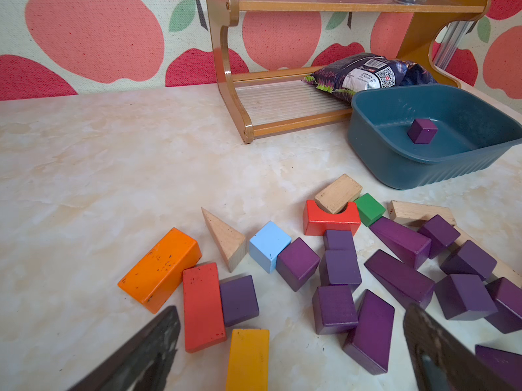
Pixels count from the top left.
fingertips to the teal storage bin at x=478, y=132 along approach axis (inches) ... 11.8
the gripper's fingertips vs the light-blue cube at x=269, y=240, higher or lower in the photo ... lower
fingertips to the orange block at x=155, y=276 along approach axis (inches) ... 2.7
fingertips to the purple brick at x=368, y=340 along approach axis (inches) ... 1.7
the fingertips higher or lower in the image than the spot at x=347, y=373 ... higher
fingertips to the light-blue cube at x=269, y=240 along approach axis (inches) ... 4.1
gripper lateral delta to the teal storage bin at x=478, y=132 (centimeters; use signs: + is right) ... 31.0
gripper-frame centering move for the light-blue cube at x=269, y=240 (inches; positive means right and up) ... -0.7, -1.9
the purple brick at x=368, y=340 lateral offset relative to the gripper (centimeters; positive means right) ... 6.3
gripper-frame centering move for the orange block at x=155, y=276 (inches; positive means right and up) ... -4.3, -2.1
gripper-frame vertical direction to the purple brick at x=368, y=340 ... down
